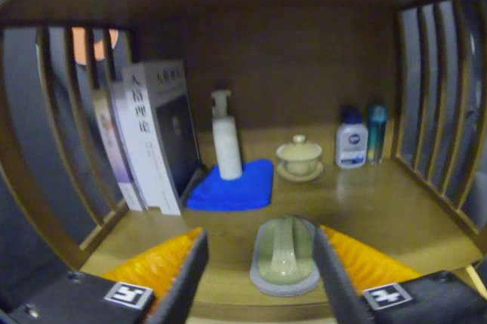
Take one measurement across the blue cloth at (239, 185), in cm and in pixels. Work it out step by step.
Actual size: about 12.9 cm
Opposite edges: (196, 187), (271, 184)
Size in pixels = sqrt((271 - 196)^2 + (187 - 184)^2) = 75 px
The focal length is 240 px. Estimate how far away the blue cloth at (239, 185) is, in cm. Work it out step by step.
Distance = focal length * actual size / size in pixels = 240 * 12.9 / 75 = 41.3 cm
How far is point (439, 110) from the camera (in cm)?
30.3
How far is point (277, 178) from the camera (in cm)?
46.0
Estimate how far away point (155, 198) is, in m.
0.355
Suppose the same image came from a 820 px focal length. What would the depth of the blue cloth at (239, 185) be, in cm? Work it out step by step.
Distance = focal length * actual size / size in pixels = 820 * 12.9 / 75 = 141.0 cm
